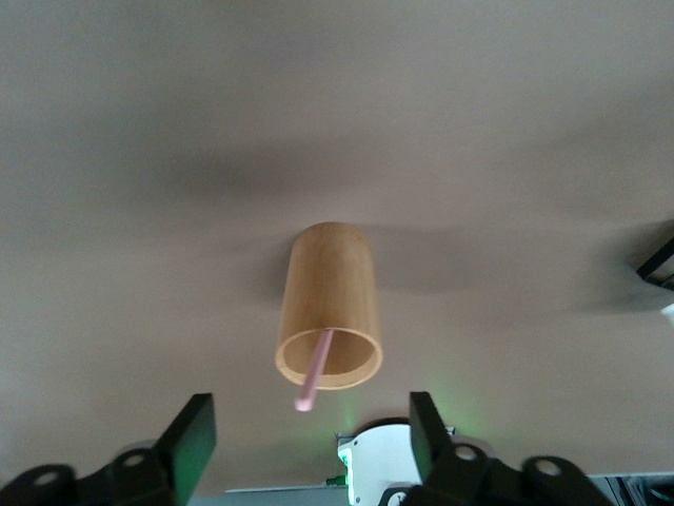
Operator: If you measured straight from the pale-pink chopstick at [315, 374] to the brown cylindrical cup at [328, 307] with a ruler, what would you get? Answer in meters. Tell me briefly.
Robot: roughly 0.064 m
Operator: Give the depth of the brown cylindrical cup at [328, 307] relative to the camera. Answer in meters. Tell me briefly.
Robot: 0.302 m or so.
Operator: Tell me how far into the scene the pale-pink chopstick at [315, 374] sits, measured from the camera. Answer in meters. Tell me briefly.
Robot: Somewhere near 0.248 m.
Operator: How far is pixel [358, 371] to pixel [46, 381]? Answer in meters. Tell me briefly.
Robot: approx 0.486 m
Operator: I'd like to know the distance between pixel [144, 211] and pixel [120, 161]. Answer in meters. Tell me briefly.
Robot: About 0.051 m.
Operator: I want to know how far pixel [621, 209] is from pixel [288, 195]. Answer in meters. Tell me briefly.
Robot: About 0.304 m apart.
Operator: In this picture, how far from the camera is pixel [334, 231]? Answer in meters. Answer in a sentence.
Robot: I'd say 0.375 m.
